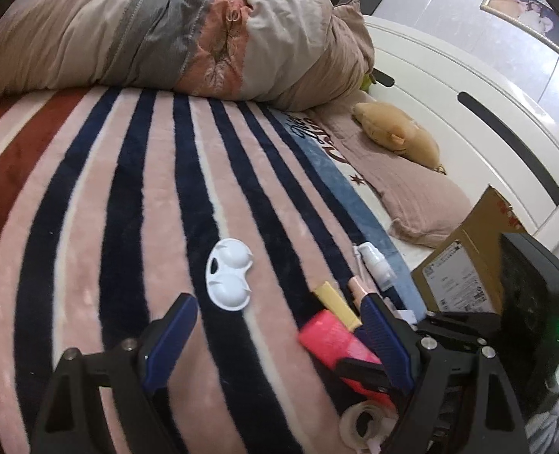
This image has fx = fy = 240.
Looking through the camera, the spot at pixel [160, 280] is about 14.5 centimetres away.
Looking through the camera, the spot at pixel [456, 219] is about 37.4 centimetres away.
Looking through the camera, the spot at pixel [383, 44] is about 81.3 centimetres away.
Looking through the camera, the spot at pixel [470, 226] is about 21.8 centimetres away.
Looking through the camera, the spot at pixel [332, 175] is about 40.4 centimetres away.
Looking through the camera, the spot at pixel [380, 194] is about 42.1 centimetres away.
